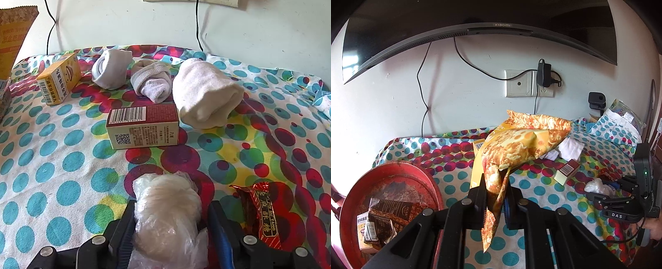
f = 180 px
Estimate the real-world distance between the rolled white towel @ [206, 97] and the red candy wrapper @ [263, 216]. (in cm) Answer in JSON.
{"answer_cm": 10.6}
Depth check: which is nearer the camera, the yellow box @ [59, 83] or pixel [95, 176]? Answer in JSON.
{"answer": "pixel [95, 176]"}
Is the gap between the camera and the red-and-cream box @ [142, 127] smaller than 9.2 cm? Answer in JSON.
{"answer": false}
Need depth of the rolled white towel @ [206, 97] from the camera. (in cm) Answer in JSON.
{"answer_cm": 15.4}
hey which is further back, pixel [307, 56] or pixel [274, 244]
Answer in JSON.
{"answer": "pixel [307, 56]"}
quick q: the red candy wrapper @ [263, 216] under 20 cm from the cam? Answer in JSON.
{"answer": true}
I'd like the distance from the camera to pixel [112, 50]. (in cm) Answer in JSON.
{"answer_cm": 21.1}
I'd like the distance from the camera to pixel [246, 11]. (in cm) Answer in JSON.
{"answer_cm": 24.3}
